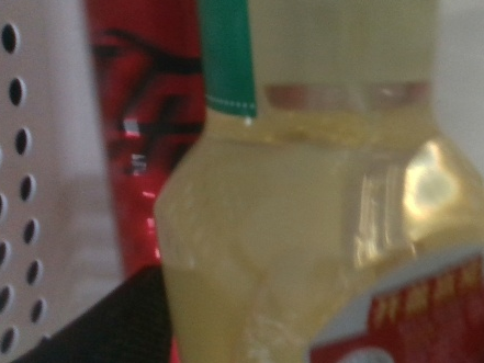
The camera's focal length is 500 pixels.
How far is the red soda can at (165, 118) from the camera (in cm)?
20.1
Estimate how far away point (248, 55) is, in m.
0.186
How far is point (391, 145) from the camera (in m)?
0.189
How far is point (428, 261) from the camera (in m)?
0.105
